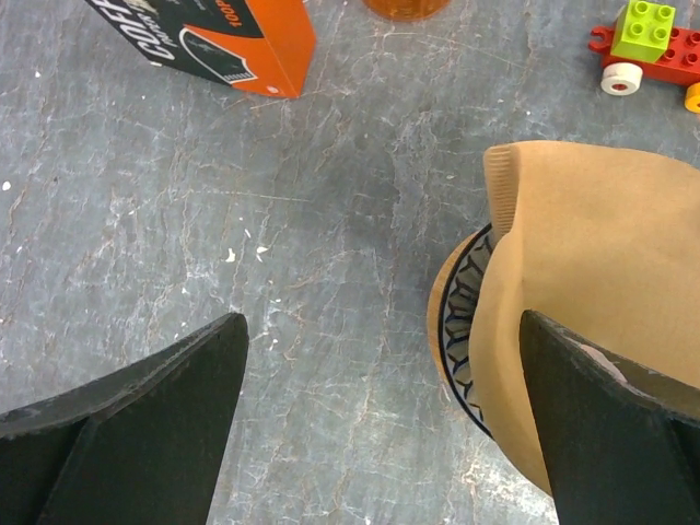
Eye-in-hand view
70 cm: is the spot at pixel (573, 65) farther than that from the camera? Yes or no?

No

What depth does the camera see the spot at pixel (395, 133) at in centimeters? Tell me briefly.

It's 37 cm away.

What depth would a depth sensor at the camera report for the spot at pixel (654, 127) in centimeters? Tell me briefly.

Roughly 35 cm from the viewpoint.

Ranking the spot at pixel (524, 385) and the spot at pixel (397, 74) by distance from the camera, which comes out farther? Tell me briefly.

I think the spot at pixel (397, 74).

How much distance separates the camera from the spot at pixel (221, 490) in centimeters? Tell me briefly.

Close to 37 cm.

